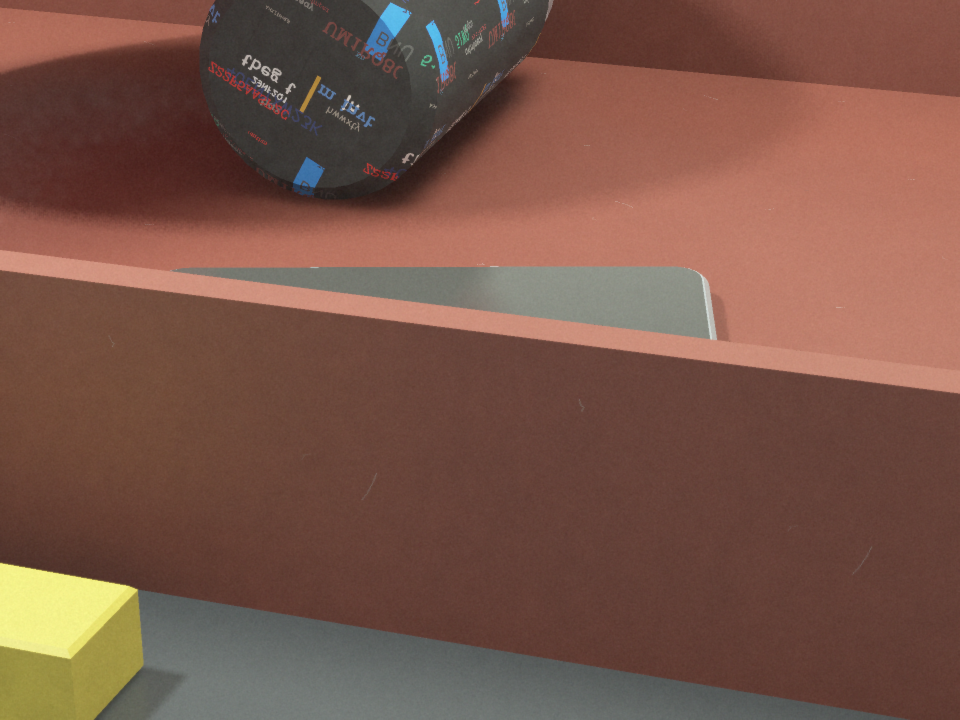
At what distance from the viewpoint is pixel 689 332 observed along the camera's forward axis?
675mm

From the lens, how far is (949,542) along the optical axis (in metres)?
0.504

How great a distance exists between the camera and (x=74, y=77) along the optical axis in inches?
35.63

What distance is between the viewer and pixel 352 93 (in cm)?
76.6

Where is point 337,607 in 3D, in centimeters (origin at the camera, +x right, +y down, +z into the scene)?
(-3.1, 5.4, 56.0)

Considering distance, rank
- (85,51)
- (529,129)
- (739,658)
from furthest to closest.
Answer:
(85,51) → (529,129) → (739,658)

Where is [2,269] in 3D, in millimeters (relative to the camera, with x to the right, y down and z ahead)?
(-104, -20, 554)

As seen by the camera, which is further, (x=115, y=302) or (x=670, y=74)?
(x=670, y=74)

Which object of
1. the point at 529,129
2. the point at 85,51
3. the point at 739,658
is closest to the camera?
the point at 739,658

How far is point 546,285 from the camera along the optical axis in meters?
0.705

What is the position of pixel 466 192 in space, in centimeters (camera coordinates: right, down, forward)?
(-0.4, -5.2, 79.5)

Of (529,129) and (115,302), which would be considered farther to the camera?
(529,129)

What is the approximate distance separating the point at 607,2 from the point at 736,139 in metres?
0.093

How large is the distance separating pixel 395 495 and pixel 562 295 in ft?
0.550

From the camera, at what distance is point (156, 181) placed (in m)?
0.808

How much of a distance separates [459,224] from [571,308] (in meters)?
0.090

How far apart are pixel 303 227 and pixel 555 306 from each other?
11.1 centimetres

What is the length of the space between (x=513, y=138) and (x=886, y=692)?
0.355 m

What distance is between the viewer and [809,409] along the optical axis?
502 millimetres

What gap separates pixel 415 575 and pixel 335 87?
0.837 feet

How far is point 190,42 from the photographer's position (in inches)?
37.04

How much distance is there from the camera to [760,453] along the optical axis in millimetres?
510
